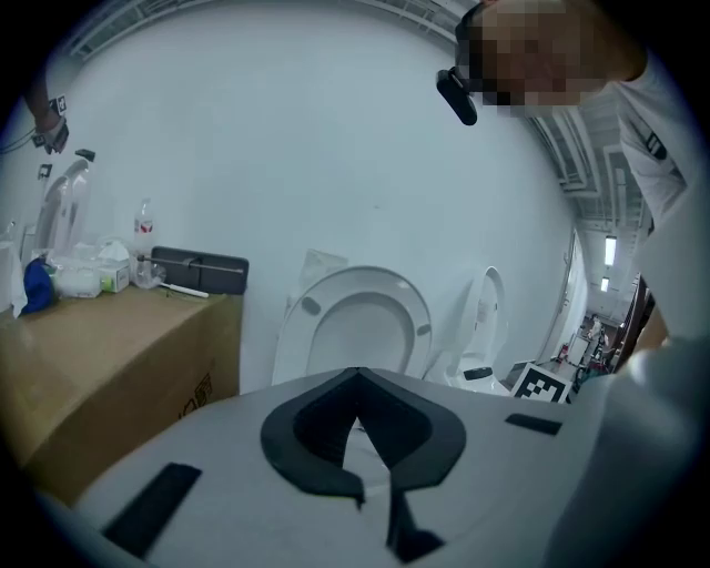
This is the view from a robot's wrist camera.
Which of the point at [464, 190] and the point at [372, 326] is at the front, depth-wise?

the point at [372, 326]

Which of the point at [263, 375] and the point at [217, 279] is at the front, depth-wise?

the point at [217, 279]

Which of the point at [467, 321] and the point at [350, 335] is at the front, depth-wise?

the point at [350, 335]

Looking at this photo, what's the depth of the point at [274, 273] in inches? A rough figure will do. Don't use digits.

twenty-two inches

